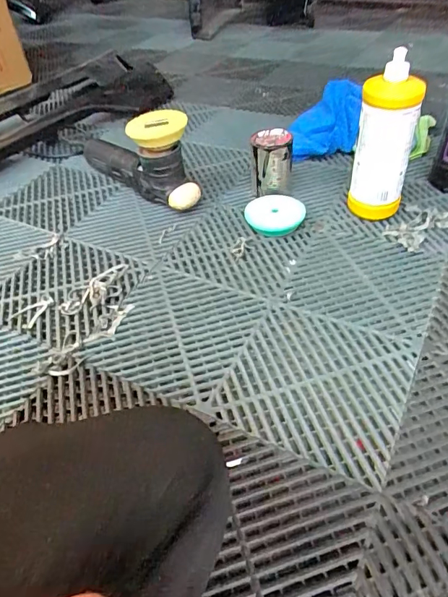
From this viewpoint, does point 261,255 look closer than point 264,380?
No

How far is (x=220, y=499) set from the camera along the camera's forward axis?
353mm

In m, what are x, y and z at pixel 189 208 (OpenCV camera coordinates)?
(-0.062, -0.163, 0.810)

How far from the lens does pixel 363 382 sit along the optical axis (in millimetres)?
524

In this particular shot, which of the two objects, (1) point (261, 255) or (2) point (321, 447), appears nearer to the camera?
(2) point (321, 447)

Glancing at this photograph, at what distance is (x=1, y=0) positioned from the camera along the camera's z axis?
121.3 cm

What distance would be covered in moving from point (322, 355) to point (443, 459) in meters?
0.17

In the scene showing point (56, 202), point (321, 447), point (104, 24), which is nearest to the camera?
point (321, 447)

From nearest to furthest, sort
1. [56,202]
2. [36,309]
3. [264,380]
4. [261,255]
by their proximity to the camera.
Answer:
[264,380]
[36,309]
[261,255]
[56,202]

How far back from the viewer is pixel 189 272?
0.69 meters

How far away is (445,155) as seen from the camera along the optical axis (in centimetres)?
76.5

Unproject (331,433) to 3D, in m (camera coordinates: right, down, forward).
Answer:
(0.115, 0.145, 0.481)

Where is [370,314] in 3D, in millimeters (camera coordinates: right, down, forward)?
(195, 22, 596)

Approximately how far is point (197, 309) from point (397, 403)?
0.28 metres

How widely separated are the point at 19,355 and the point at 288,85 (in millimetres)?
1094

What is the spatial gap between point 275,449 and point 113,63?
1.20 meters

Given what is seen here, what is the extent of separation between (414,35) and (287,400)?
190.1 cm

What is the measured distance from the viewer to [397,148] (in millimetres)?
664

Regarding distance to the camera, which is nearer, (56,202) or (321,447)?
(321,447)

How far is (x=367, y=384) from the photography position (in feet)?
1.71

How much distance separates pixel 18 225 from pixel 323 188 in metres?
0.56

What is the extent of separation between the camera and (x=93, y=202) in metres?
0.85

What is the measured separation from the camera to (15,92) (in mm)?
1364
